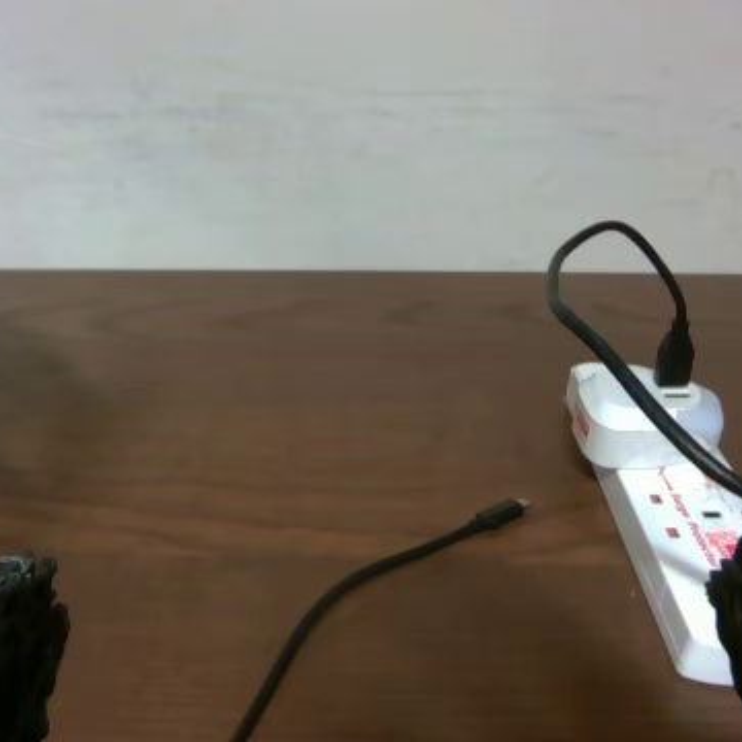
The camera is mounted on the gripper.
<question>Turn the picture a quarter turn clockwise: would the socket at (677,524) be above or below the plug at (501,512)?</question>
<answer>below</answer>
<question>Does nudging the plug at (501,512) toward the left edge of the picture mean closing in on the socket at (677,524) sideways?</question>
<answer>no</answer>
